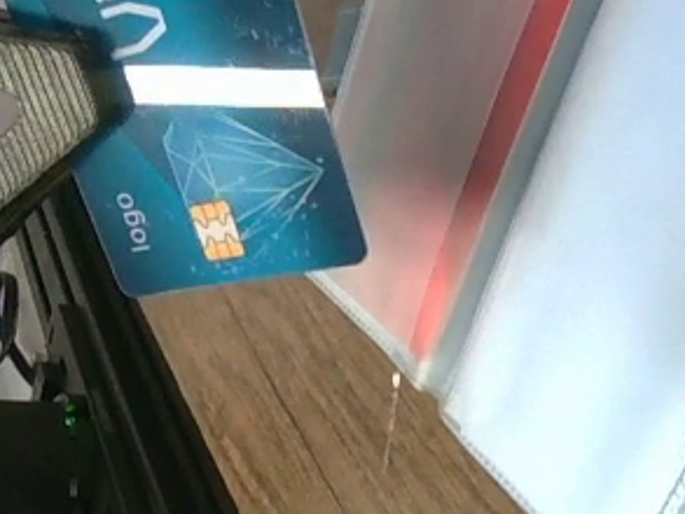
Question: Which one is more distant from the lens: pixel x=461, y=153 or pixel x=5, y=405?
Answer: pixel x=5, y=405

